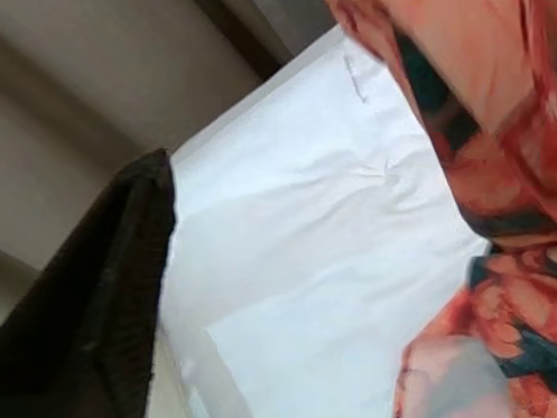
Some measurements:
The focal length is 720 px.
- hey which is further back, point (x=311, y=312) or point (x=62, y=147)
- point (x=62, y=147)
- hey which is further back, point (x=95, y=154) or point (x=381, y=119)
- point (x=95, y=154)
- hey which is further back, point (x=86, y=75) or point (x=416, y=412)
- point (x=86, y=75)
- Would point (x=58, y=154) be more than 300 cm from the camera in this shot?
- no
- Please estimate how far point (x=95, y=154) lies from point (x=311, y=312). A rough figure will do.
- 66 cm
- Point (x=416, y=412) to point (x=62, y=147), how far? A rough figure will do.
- 79 cm
